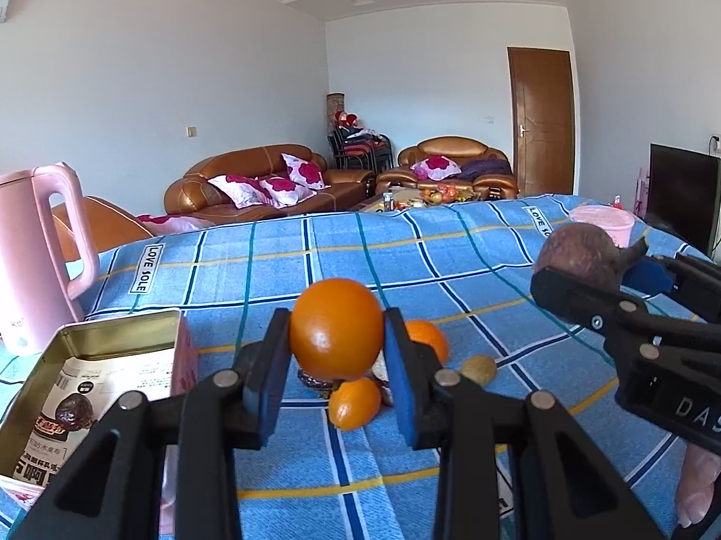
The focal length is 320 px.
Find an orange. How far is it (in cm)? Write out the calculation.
Pixel: (335, 318)
Edge pixels: (336, 278), (336, 380)
Apparent size = 380 - 278 = 102 px
Actual size ≈ 3.6 cm
Distance from the camera = focal length · actual size / apparent size = 320 · 3.6 / 102 = 11.3 cm
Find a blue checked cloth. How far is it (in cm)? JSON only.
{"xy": [323, 492], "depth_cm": 14.2}
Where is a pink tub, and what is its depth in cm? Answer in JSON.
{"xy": [610, 219], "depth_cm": 31.6}
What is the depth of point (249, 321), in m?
0.325
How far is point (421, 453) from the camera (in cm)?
16.3
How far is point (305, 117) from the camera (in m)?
3.982
